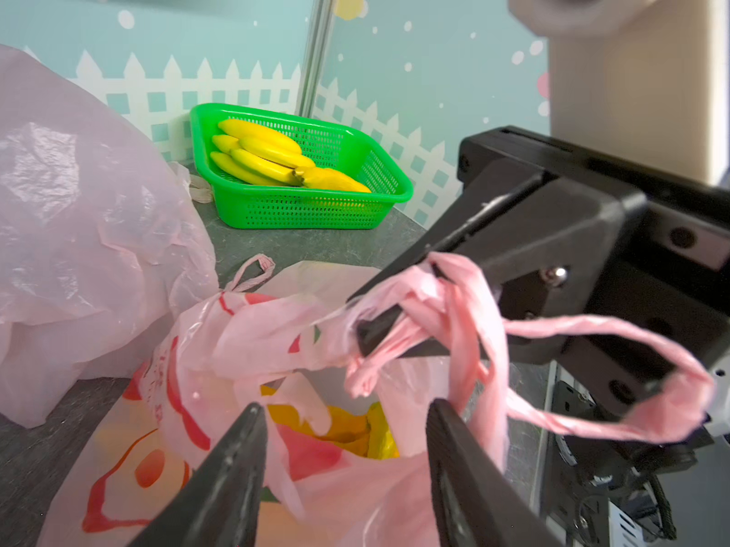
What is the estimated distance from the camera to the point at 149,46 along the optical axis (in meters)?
0.450

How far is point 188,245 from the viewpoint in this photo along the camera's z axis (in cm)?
28.0

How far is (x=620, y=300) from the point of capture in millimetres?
108

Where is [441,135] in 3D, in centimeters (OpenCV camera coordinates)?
(16.1, -27.6, 65.5)

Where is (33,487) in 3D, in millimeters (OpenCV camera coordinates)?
(-253, 152, 221)

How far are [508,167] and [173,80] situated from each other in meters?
0.619

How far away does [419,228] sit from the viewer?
0.695 m

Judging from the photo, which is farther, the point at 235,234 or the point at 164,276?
the point at 235,234

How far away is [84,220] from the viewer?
0.208 metres

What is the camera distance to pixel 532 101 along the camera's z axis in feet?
1.807

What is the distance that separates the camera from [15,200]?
18.1 cm

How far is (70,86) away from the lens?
231mm

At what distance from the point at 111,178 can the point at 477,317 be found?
276 millimetres

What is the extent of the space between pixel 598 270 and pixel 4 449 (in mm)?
403

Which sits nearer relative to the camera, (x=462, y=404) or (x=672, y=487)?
(x=462, y=404)

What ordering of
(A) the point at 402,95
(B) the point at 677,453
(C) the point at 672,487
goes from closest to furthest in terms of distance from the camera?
(B) the point at 677,453 < (C) the point at 672,487 < (A) the point at 402,95

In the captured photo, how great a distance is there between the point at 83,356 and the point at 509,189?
11.34 inches
